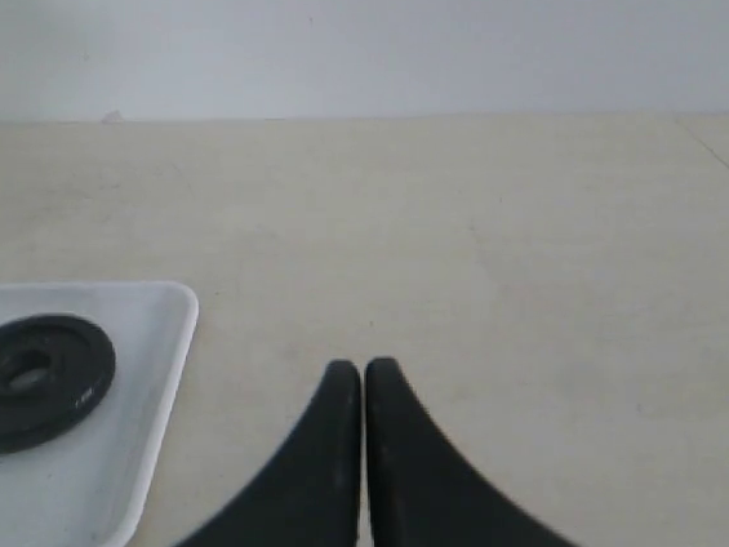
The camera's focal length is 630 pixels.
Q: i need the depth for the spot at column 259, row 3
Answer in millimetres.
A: 600 mm
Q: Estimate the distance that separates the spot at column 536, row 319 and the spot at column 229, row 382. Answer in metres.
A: 0.200 m
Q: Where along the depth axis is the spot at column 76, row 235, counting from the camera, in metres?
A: 0.504 m
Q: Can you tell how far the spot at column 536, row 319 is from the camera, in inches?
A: 16.6 in
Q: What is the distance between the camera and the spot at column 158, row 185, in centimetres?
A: 57.0 cm
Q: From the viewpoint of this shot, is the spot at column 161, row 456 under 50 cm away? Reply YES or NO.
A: YES
